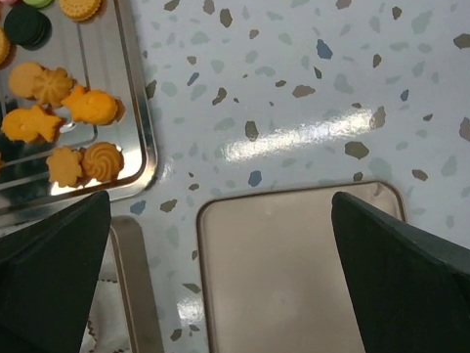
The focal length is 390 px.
The side offset from the fingertips to the tin lid near 295,295 works out to 0.066 m to the right.
In the gripper's forward direction, the gap from the tips to the tin lid near 295,295 measures 0.042 m.
To bring the tool in line with the cookies near 39,90, nudge it left.
Projected onto the approach axis, the distance from the fingertips to the cookies near 39,90 comes to 0.228 m.
